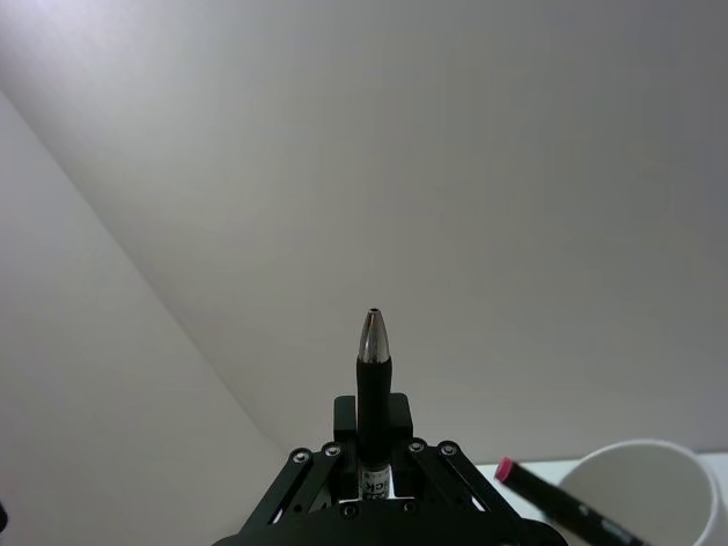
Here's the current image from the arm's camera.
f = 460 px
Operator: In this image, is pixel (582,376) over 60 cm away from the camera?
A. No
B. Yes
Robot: A. No
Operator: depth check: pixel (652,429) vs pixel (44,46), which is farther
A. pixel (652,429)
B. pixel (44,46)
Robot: B. pixel (44,46)
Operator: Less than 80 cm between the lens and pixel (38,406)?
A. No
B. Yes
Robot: B. Yes
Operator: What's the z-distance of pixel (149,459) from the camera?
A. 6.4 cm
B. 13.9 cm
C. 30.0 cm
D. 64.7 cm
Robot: D. 64.7 cm
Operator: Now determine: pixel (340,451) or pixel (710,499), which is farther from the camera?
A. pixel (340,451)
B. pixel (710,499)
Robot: B. pixel (710,499)
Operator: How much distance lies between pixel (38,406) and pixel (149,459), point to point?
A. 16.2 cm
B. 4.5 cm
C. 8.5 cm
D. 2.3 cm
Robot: A. 16.2 cm
